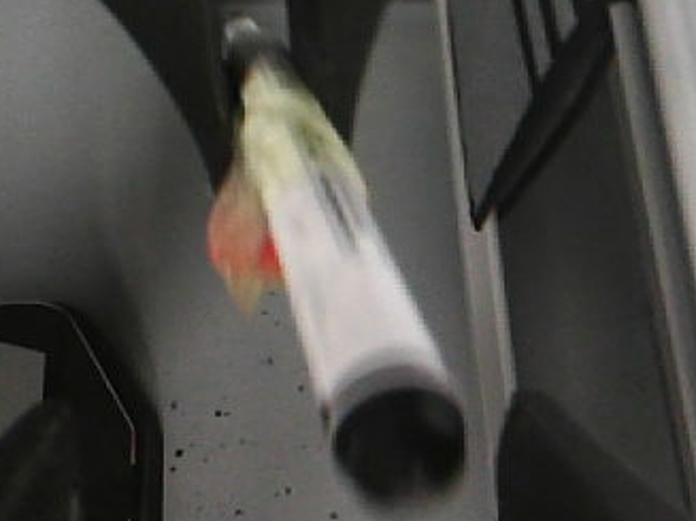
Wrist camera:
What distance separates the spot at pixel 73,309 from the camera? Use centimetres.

Looks like 111.4cm.

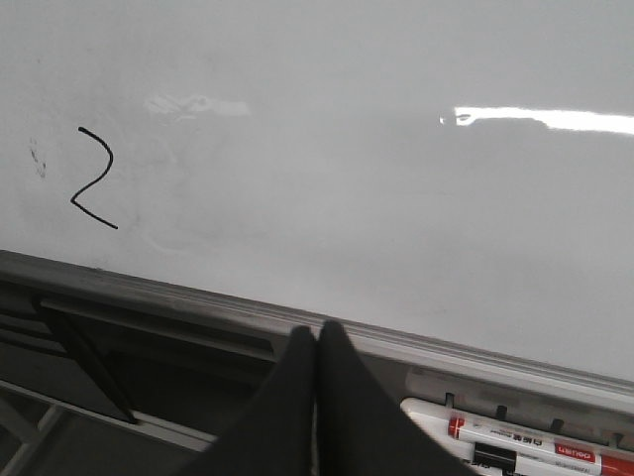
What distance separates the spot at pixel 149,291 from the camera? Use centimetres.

Looks like 36.2cm.

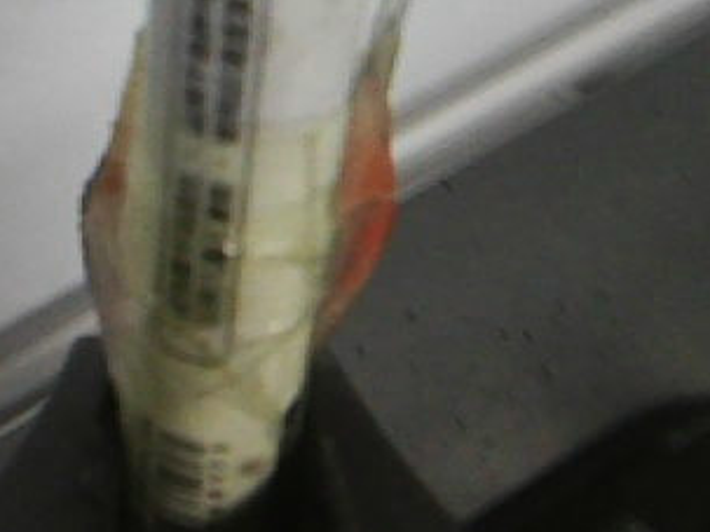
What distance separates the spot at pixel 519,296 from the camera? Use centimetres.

Looks like 112.6cm.

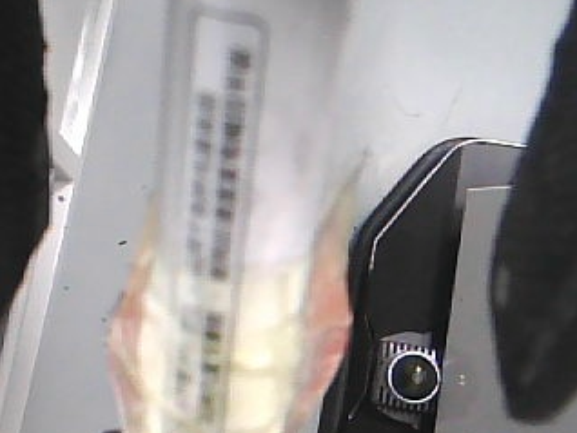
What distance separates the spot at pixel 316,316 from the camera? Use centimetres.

Looks like 10.1cm.

